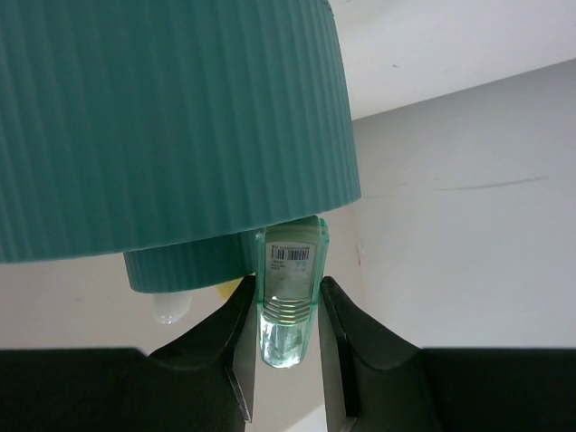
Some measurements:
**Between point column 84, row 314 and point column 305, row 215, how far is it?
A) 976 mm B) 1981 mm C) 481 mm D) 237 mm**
C

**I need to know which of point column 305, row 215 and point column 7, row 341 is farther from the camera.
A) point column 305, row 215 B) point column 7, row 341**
B

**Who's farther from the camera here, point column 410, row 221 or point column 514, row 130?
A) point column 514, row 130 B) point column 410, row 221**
B

